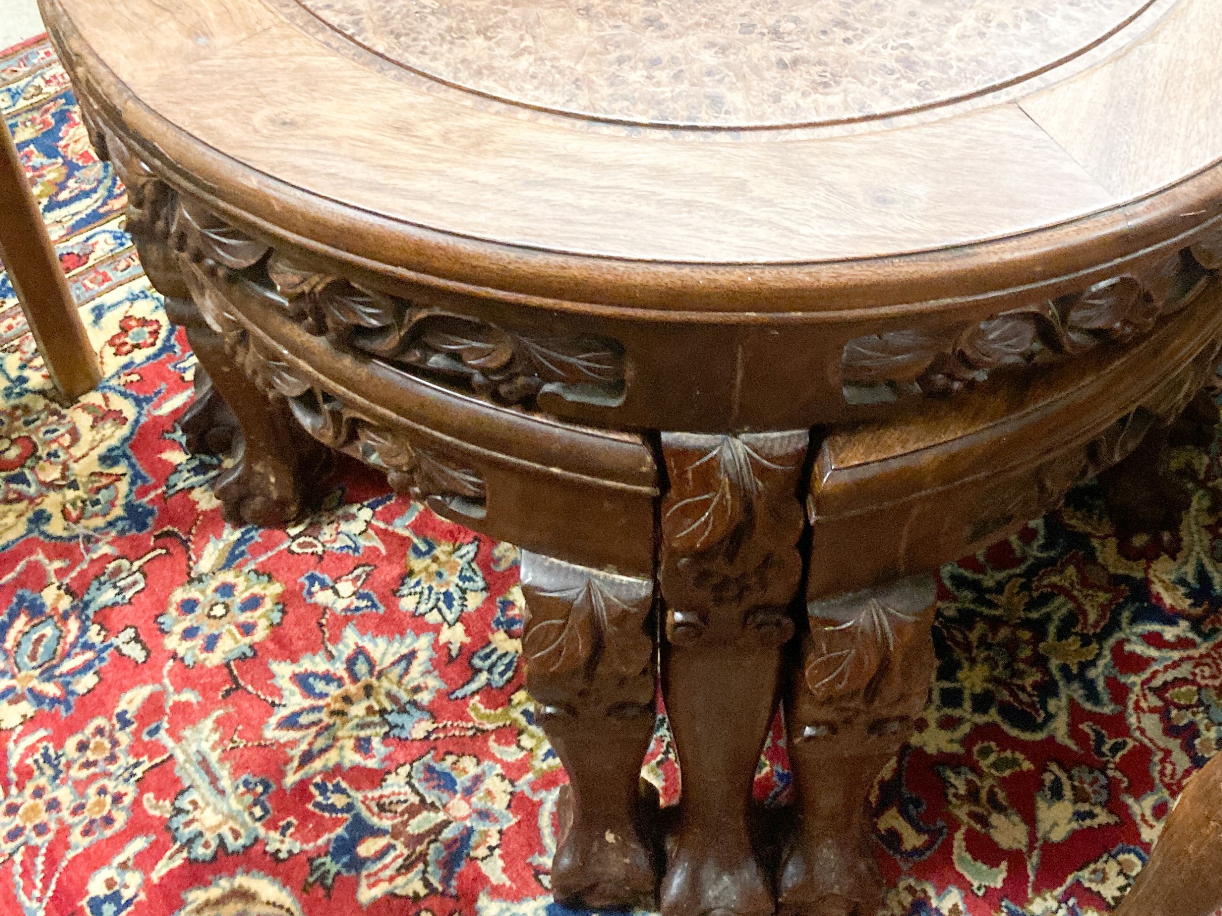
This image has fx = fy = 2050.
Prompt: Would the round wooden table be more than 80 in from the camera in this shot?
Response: Nope.

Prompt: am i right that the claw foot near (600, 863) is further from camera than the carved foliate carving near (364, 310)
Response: Yep.

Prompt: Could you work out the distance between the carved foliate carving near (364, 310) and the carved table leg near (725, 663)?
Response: 10.7 in.

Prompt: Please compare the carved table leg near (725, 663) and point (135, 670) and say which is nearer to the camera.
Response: The carved table leg near (725, 663).

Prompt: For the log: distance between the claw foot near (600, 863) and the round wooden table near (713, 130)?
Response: 18.6 in.

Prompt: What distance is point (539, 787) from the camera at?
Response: 50.7 in.

